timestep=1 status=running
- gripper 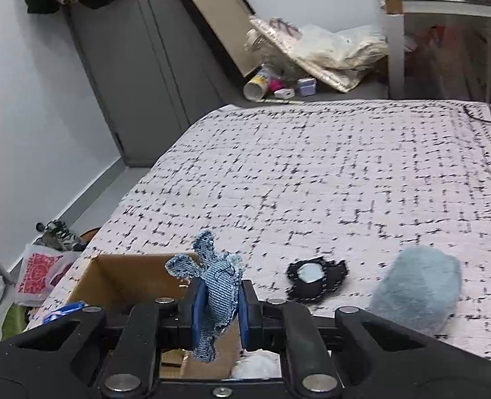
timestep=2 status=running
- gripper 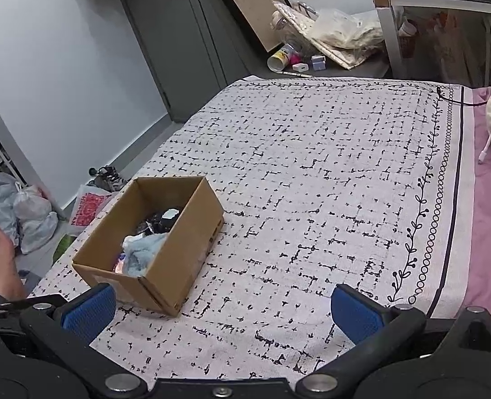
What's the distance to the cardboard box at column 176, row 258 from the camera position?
425 millimeters
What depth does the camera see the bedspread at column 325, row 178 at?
541 millimeters
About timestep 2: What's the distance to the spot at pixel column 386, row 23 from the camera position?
725 millimeters
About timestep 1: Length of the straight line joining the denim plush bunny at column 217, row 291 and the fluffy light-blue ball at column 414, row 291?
160 millimeters
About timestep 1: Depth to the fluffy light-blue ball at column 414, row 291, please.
215 millimeters
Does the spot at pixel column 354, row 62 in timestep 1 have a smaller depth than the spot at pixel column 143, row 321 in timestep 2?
No
